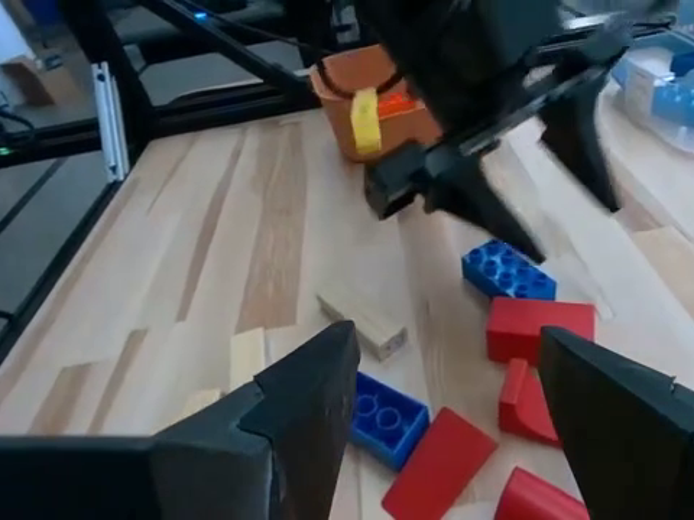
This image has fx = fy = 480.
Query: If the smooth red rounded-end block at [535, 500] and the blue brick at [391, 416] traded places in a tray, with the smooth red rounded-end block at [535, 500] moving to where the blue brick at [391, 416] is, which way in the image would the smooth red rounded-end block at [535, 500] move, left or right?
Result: Left.
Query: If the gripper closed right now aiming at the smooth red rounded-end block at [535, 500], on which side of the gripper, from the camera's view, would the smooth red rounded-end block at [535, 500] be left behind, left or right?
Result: Right.
